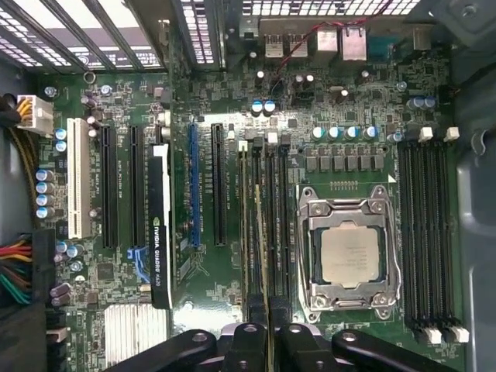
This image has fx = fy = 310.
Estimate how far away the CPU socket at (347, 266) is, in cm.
23.4
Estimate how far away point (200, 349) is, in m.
0.098
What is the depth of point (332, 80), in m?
0.239
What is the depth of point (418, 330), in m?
0.224
